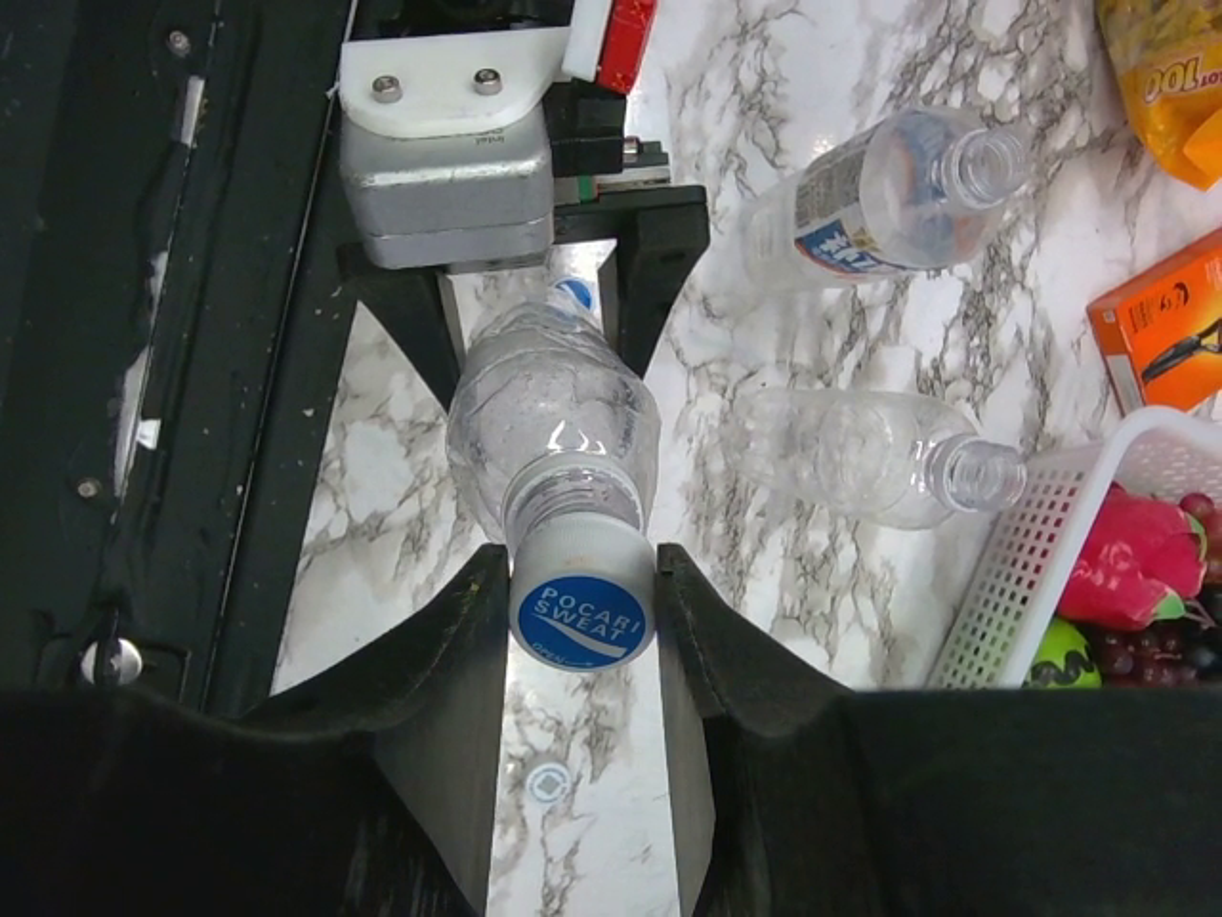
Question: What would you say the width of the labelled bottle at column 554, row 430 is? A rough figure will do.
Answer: About 5 cm

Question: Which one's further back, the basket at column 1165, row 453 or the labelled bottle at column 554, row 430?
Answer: The basket

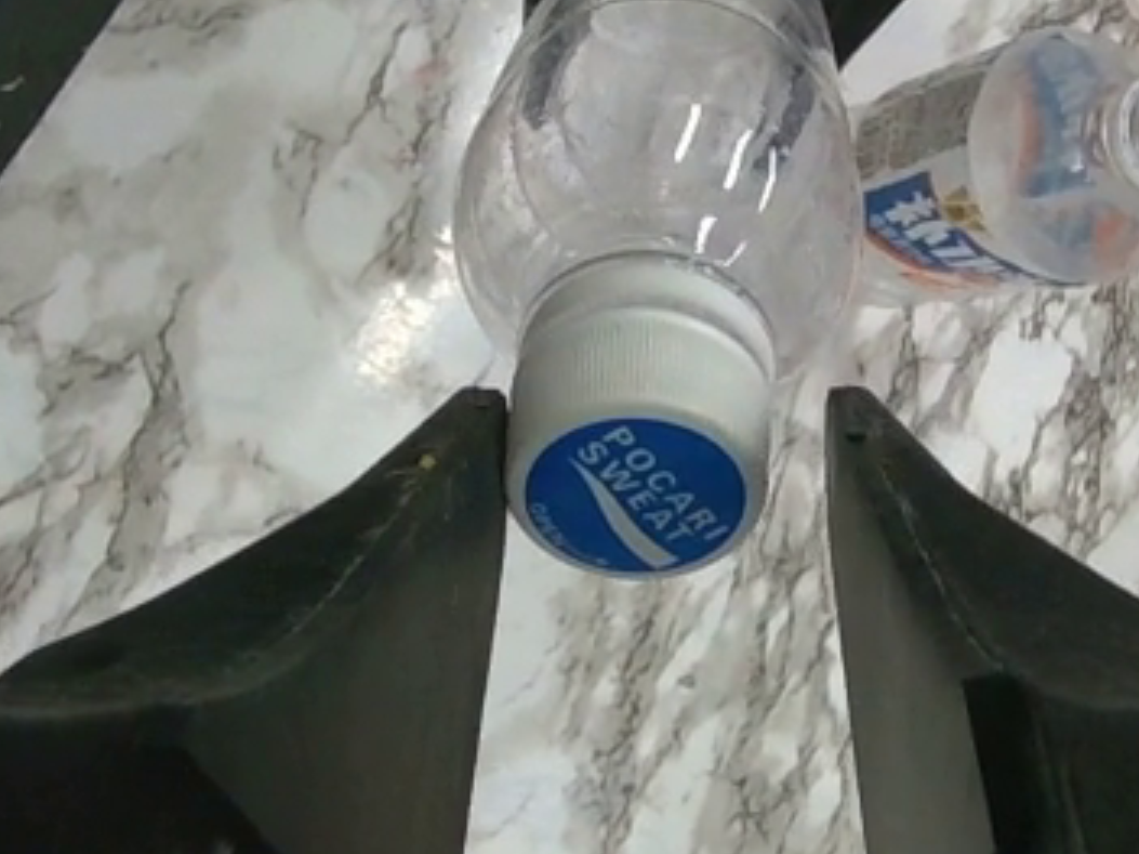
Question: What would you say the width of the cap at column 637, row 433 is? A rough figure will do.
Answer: About 3 cm

